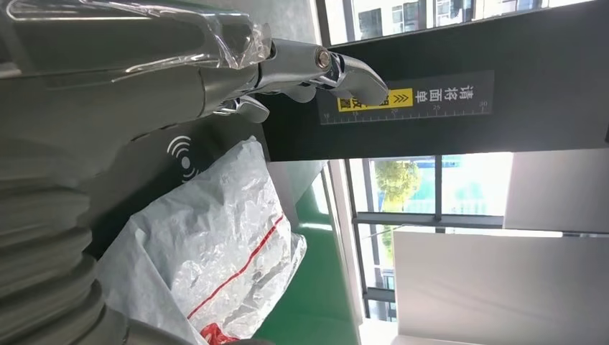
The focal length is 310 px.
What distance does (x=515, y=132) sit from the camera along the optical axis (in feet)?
1.08

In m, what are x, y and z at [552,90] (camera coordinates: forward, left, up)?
(0.301, -0.243, 0.083)

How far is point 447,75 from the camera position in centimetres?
33.1

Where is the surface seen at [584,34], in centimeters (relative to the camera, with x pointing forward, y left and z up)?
(27.5, -25.0, 12.5)

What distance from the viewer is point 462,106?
33.8cm

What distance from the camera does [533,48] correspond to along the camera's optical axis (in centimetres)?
29.2

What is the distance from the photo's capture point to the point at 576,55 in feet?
0.93

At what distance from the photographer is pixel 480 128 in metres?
0.34

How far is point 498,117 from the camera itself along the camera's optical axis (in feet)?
1.08

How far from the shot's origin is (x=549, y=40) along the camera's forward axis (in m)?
0.28

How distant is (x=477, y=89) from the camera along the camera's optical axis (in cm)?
32.5
